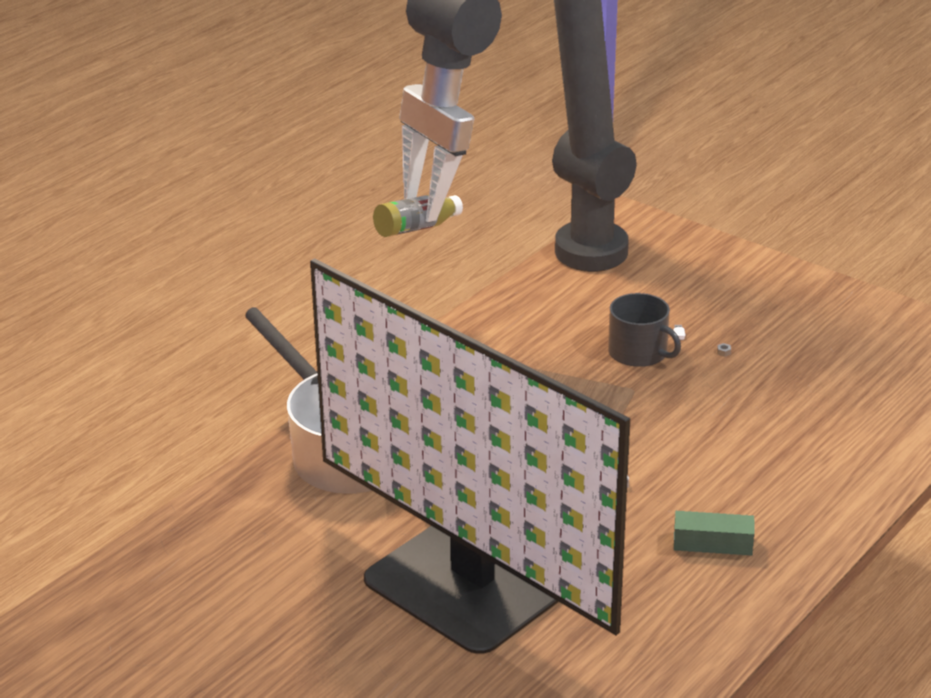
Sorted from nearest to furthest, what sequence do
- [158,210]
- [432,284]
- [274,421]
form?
[274,421] → [432,284] → [158,210]

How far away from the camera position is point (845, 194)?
14.899 feet

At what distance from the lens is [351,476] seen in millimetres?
2449

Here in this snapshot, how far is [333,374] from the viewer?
7.803ft

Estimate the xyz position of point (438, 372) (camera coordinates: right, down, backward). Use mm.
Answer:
(-32, 28, -2219)

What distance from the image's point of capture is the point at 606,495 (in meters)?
2.10

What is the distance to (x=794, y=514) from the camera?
98.29 inches

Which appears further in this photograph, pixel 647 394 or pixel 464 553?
pixel 647 394

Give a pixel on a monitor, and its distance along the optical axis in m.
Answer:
(471, 468), 2.253 m

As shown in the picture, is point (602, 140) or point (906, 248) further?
point (906, 248)

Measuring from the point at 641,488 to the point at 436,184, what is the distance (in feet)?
1.76

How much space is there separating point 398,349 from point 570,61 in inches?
29.91

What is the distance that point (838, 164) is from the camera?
467.5cm

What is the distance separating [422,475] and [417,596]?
155mm

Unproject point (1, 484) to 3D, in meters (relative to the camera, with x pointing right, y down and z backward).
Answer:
(-0.898, 0.263, -3.608)

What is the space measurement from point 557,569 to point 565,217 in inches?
91.40

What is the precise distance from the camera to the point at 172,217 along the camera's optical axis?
4.48 m

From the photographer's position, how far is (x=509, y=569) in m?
2.29

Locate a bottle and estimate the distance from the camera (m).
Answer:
(411,214), 2.722 m
